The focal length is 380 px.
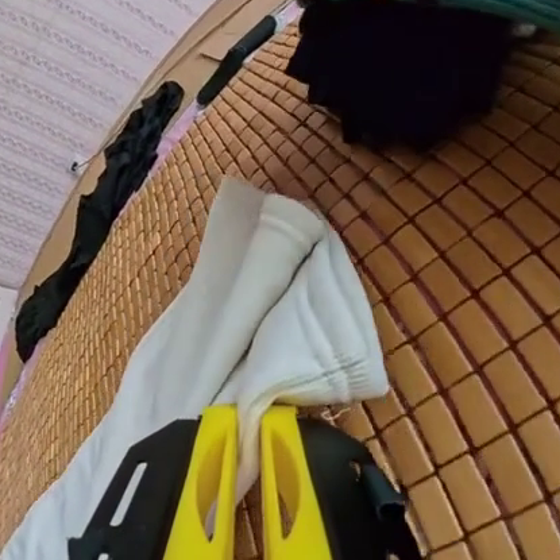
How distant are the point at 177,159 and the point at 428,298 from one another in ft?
2.02

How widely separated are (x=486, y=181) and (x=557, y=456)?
0.622 ft

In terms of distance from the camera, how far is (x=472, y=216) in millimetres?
253

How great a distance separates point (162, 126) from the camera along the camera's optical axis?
916mm

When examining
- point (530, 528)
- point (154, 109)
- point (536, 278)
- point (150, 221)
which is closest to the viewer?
point (530, 528)

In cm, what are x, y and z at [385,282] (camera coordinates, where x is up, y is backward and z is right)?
(0.0, -27.6, 7.6)

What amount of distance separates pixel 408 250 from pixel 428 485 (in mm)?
163

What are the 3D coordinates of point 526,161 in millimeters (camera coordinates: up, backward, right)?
(96, -242, 173)

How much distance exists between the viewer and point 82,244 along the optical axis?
2.984 feet

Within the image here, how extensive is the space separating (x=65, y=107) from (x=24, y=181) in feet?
1.41

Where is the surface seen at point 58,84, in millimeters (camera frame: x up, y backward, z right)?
(957, -1477, -936)

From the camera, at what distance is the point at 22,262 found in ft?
6.22

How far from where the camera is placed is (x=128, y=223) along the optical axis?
30.97 inches

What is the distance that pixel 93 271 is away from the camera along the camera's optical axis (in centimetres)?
83.4

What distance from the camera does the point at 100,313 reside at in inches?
26.66

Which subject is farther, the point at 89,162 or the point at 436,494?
the point at 89,162

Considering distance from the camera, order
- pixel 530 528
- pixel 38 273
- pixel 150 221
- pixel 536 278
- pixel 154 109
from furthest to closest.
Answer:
pixel 38 273
pixel 154 109
pixel 150 221
pixel 536 278
pixel 530 528

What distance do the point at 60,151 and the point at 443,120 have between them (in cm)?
188.3

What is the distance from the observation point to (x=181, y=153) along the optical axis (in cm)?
73.2

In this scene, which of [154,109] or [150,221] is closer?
[150,221]

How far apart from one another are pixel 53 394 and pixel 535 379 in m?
0.89

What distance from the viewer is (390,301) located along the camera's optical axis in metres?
0.27
